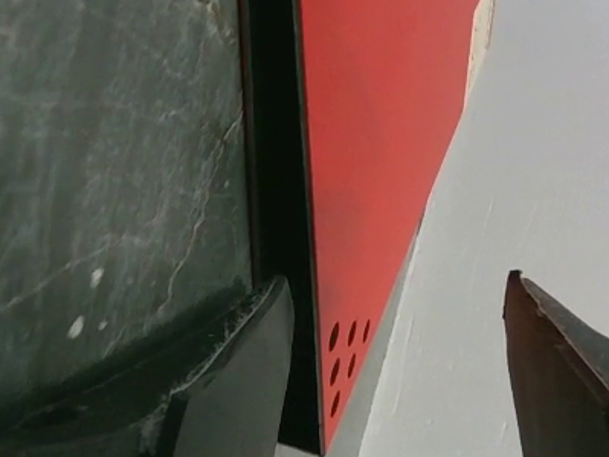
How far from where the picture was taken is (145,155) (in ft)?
0.329

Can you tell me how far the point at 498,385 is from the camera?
493 mm

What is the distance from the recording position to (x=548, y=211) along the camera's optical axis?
0.515 metres

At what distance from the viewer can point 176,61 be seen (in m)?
0.102

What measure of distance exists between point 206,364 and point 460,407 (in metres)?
0.436

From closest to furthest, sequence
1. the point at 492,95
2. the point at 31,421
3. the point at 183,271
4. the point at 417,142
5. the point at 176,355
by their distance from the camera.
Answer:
the point at 31,421, the point at 176,355, the point at 183,271, the point at 417,142, the point at 492,95

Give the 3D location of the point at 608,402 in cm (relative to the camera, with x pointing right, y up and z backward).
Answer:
(3.6, -2.1, -7.5)

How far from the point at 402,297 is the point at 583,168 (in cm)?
18.4

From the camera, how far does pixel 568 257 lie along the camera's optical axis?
504 mm

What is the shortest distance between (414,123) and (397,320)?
32.1 cm

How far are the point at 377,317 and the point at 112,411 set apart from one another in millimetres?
155

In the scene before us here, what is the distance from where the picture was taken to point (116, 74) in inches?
3.48

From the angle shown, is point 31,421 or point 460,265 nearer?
point 31,421

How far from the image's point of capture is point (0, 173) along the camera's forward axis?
0.242ft

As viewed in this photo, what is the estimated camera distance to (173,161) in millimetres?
108

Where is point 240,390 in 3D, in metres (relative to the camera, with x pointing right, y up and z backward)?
(-0.009, -0.025, -0.105)

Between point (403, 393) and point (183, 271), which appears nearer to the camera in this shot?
point (183, 271)

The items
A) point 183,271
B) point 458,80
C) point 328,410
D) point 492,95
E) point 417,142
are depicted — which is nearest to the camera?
point 183,271

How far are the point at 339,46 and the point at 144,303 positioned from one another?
0.063 m

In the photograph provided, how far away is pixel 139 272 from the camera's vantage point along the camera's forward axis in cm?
10.8

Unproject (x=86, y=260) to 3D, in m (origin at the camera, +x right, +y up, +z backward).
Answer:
(-0.028, -0.004, -0.093)

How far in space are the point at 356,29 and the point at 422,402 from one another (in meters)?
0.408
